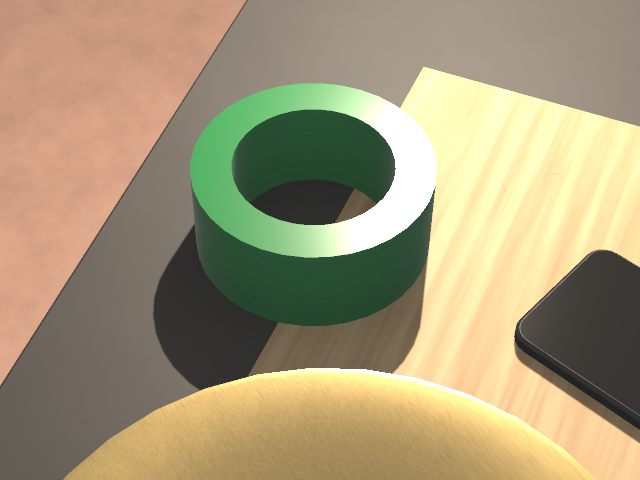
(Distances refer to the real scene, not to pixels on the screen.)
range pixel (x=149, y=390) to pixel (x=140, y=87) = 47.7 inches
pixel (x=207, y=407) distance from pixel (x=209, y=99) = 8.3 inches
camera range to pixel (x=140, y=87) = 69.0 inches
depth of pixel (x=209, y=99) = 27.9 inches
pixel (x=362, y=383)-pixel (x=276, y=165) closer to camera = Pixel (x=362, y=383)
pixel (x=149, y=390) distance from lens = 22.9 inches
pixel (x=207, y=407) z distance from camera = 21.9 inches
